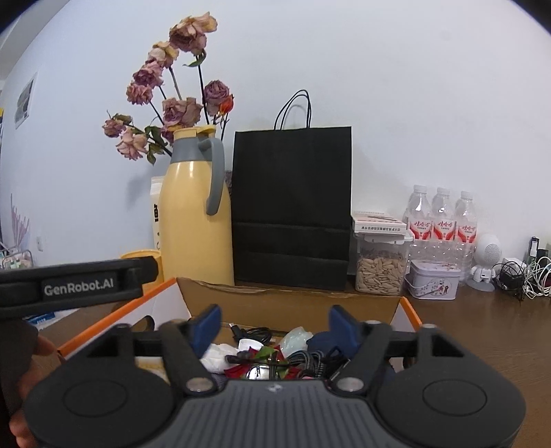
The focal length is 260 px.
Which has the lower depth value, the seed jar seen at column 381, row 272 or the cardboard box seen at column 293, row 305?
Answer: The cardboard box is in front.
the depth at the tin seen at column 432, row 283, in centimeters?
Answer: I'd estimate 43.9cm.
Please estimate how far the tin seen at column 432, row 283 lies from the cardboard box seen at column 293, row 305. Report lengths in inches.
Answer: Straight line: 12.1in.
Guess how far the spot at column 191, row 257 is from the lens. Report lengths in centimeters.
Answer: It's 42.8cm away.
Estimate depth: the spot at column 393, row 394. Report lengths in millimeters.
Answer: Roughly 49mm.
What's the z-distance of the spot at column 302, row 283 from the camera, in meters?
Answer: It's 0.532m away.
